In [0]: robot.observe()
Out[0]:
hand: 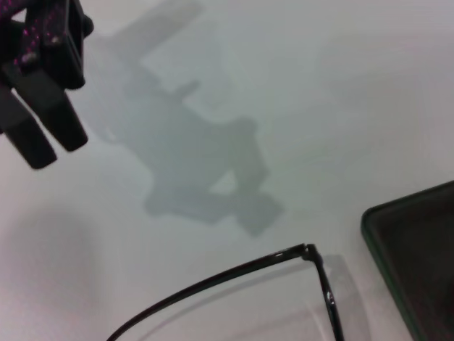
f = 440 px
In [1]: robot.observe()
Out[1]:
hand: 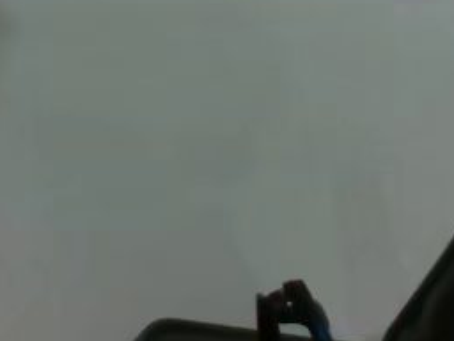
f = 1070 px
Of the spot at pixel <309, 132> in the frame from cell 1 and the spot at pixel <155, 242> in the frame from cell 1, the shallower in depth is the spot at pixel <155, 242> in the frame from cell 1.
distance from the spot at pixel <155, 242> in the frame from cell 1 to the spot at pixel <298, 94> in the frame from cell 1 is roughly 8.3cm
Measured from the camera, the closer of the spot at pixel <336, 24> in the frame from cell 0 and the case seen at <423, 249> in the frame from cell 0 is the case seen at <423, 249> in the frame from cell 0.
